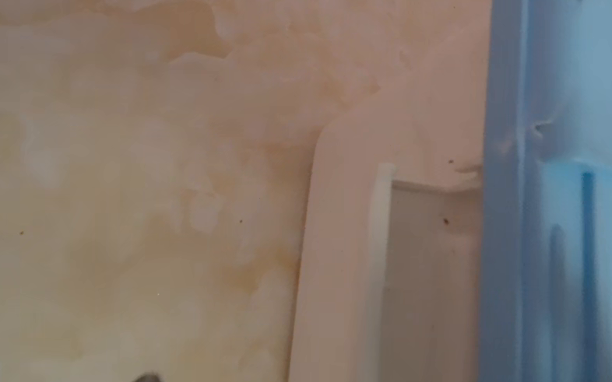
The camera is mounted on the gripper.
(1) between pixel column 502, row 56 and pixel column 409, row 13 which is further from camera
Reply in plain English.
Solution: pixel column 409, row 13
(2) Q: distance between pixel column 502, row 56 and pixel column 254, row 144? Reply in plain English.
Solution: I get 17.2 centimetres.
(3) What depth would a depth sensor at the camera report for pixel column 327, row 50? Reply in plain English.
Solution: The depth is 27.7 centimetres.
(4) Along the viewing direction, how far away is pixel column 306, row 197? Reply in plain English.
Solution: Its depth is about 26.8 centimetres.
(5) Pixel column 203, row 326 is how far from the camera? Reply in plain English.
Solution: Pixel column 203, row 326 sits about 24.7 centimetres away.
